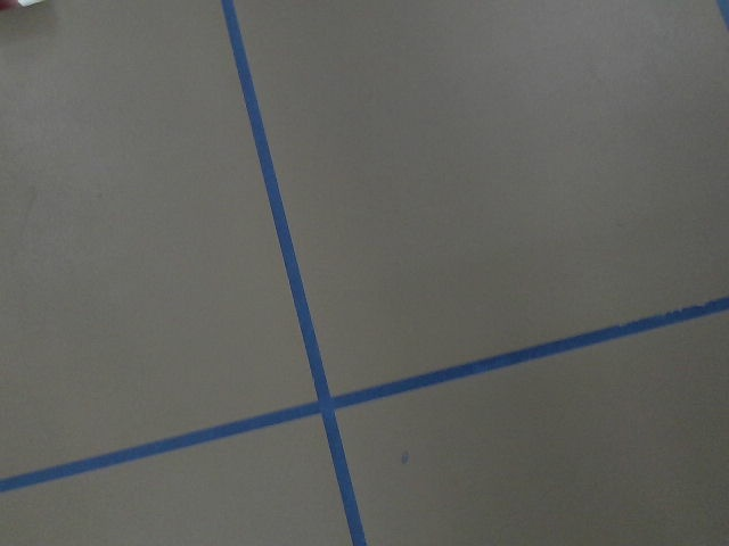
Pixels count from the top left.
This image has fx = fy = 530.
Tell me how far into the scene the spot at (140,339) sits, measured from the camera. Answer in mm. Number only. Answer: 421
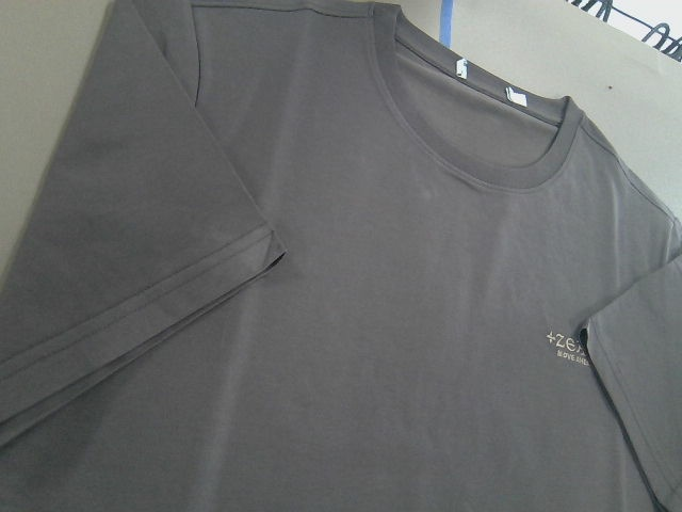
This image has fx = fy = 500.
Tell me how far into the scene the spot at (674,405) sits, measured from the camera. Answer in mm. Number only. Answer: 389
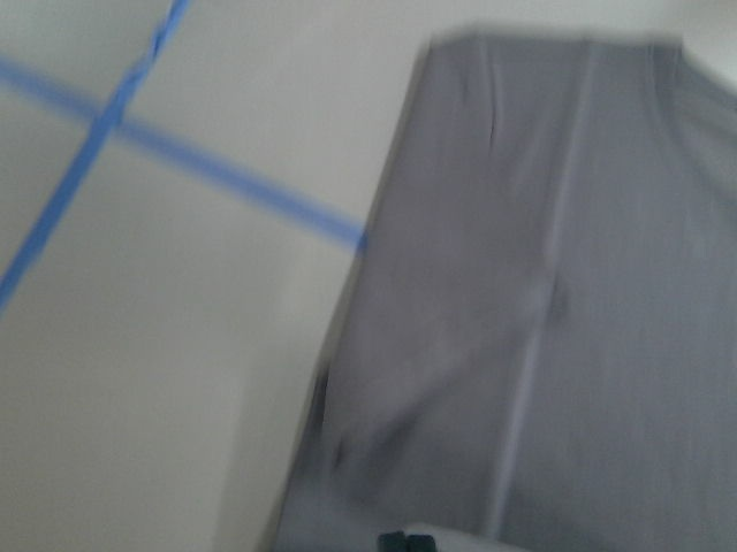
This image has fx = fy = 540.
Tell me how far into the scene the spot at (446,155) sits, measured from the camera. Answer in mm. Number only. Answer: 325
